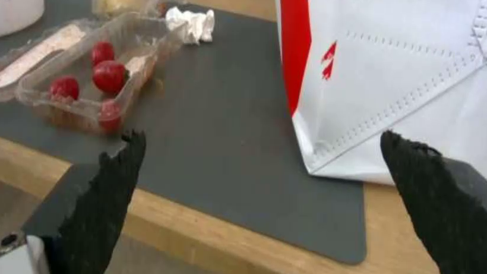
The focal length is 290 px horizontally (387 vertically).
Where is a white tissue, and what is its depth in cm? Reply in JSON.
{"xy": [200, 23], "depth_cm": 42.9}
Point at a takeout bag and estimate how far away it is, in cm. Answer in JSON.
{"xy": [402, 20], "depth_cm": 19.7}
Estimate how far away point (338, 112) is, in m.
0.230
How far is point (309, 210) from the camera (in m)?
0.230
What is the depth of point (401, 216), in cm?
23.5
